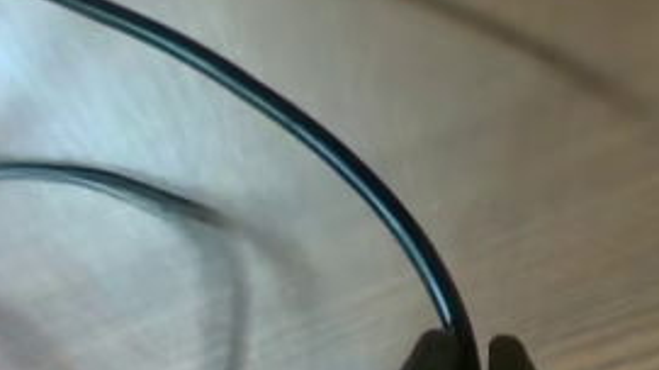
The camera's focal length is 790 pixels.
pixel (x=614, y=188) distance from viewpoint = 6.7 in
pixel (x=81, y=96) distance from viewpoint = 7.5 in
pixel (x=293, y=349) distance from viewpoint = 7.6 in
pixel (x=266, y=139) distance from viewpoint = 7.2 in
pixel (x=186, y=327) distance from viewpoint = 7.8 in
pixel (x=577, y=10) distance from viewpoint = 6.4 in
